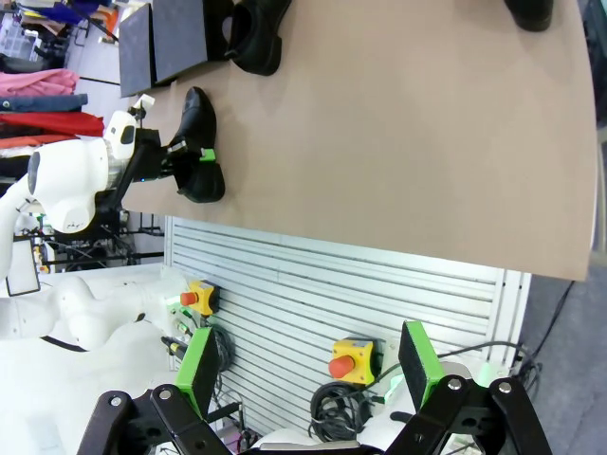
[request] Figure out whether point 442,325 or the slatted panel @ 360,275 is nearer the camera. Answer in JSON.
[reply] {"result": "point 442,325"}
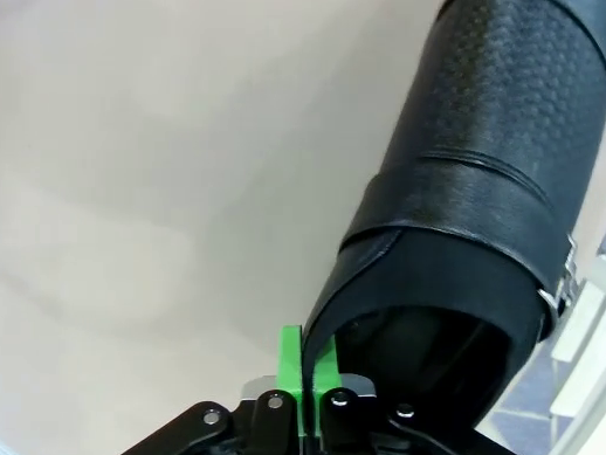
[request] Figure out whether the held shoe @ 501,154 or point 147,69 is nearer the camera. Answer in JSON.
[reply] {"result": "held shoe @ 501,154"}
